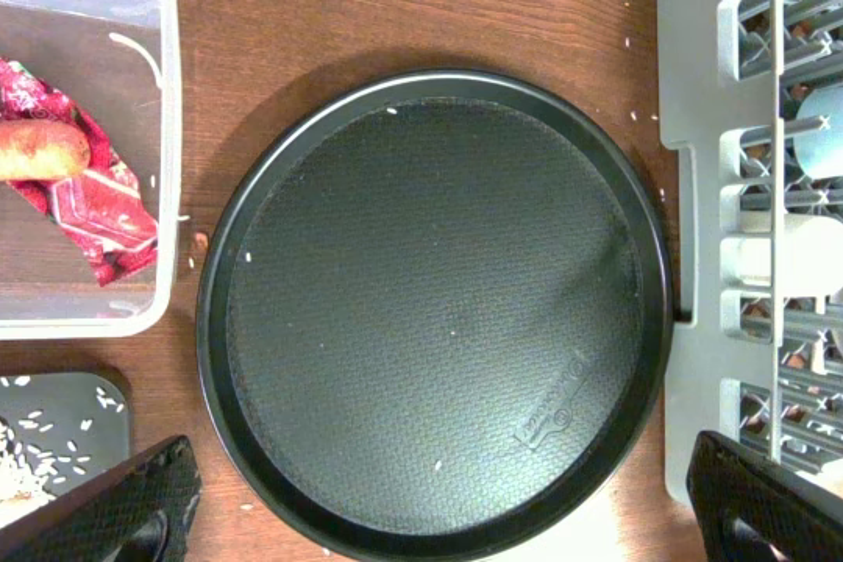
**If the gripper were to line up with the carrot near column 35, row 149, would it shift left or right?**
left

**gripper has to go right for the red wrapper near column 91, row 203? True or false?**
False

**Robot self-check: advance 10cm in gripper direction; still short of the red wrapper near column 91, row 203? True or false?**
True

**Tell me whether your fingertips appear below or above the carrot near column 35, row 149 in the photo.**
Below

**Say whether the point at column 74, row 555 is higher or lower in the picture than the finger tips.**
Lower

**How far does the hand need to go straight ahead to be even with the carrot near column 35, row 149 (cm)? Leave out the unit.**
19.7

